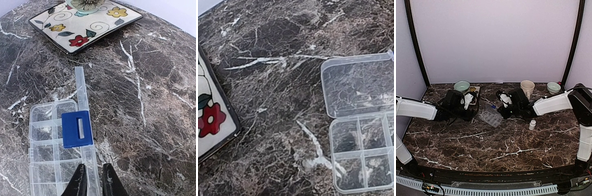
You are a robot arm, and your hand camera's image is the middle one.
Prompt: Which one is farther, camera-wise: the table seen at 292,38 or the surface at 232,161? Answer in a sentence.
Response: Given the table seen at 292,38 and the surface at 232,161, the farther one from the lens is the table seen at 292,38.

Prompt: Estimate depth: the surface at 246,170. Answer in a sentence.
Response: The distance between the camera and the surface at 246,170 comes out to 19.7 centimetres.

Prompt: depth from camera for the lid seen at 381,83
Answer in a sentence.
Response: Relative to the camera, the lid seen at 381,83 sits at a depth of 15.4 centimetres.

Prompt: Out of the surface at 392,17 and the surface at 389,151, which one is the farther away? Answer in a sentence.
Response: Between the surface at 392,17 and the surface at 389,151, the object deeper in the scene is the surface at 392,17.

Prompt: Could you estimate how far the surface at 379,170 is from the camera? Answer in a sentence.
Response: The surface at 379,170 appears at a camera distance of 17.5 centimetres.

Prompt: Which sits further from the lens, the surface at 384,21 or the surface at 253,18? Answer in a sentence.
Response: Of the surface at 253,18 and the surface at 384,21, the one sitting further away is the surface at 253,18.

